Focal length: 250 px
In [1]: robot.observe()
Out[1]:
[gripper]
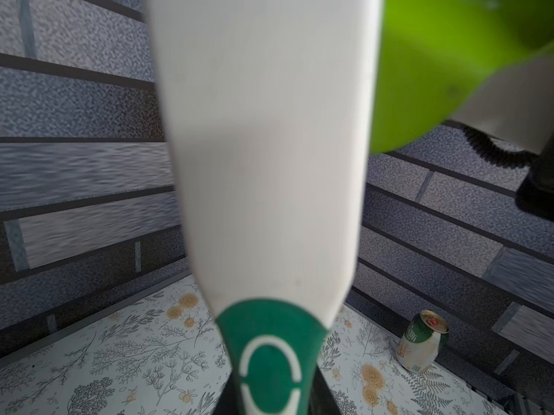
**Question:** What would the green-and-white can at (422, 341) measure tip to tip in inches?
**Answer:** 4.9

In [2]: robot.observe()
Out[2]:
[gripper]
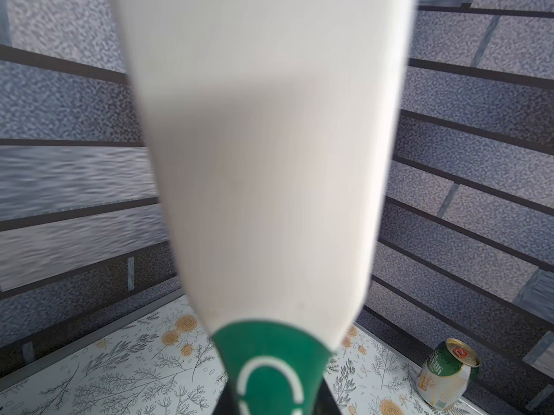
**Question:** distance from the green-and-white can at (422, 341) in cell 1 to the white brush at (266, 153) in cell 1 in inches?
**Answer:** 22.8

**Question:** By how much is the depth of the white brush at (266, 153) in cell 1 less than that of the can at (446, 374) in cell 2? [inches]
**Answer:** 15.3

